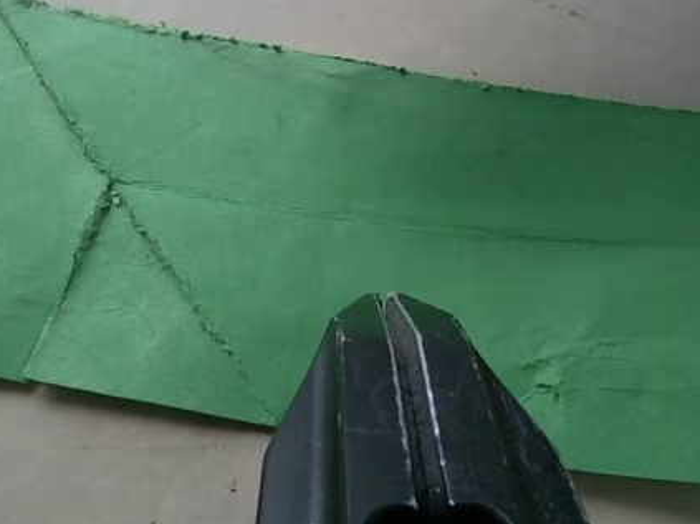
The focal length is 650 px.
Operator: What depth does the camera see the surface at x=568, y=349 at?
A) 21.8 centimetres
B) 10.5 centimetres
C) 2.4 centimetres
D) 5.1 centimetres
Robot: B
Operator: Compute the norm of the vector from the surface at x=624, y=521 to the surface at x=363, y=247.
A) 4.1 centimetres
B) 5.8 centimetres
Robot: B
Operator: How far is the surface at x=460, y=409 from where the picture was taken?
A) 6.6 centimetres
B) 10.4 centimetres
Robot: A
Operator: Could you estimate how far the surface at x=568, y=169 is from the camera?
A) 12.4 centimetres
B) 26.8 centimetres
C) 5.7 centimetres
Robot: A
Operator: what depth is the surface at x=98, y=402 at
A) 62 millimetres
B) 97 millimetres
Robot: B
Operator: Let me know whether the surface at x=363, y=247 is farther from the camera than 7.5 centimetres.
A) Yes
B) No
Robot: A
